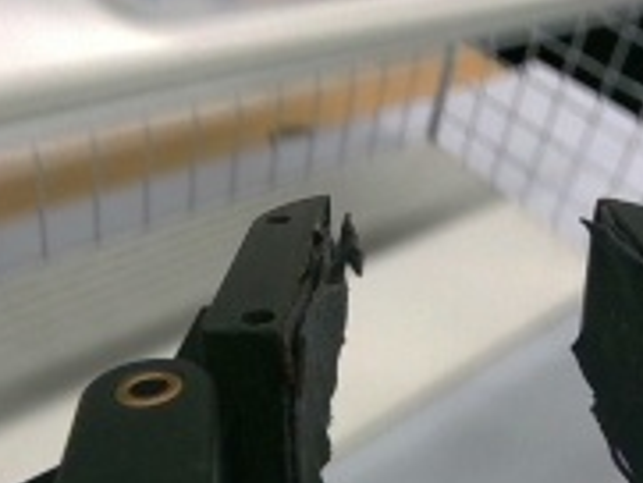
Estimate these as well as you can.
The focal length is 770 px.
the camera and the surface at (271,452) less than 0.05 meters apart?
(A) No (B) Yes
(A)
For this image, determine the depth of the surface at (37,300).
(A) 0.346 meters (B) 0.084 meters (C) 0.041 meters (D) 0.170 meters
(A)
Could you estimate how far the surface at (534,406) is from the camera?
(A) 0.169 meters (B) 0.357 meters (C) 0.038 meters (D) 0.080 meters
(B)
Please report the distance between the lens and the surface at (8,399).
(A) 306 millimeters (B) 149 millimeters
(A)
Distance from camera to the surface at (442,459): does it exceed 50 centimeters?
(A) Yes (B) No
(B)
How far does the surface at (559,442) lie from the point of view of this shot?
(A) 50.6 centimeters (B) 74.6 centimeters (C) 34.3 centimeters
(C)
